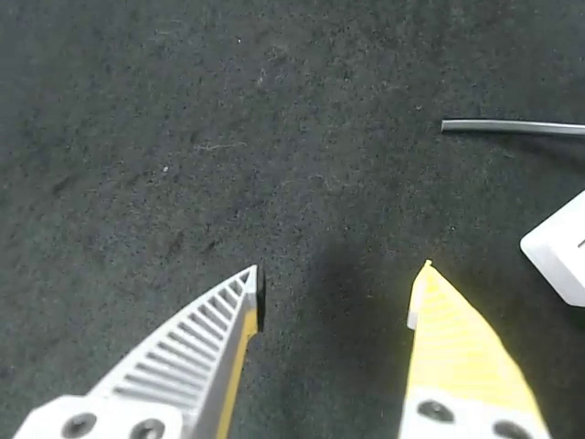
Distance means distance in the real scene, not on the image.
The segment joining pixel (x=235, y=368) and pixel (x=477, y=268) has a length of 10 cm.
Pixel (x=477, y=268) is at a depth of 15 cm.
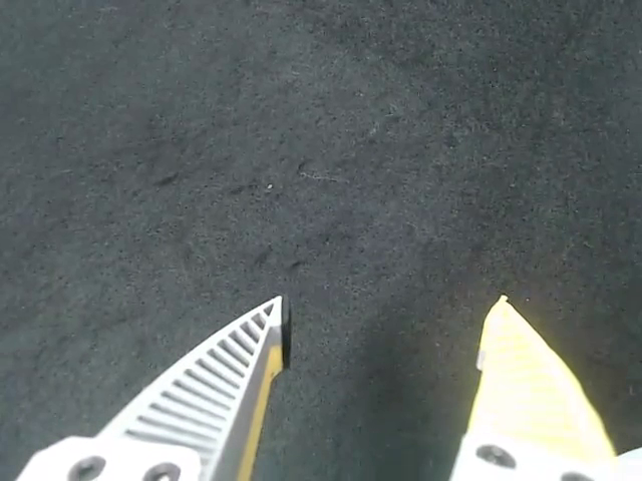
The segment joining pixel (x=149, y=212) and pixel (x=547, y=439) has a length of 17 cm.
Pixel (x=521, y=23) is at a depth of 21 cm.
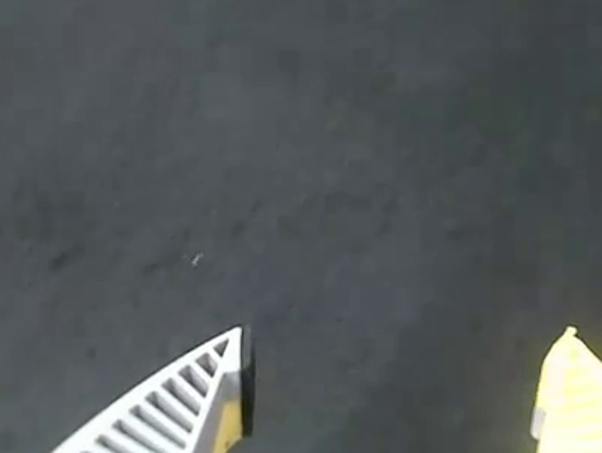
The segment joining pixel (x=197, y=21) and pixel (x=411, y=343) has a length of 14 cm.
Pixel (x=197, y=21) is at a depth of 25 cm.
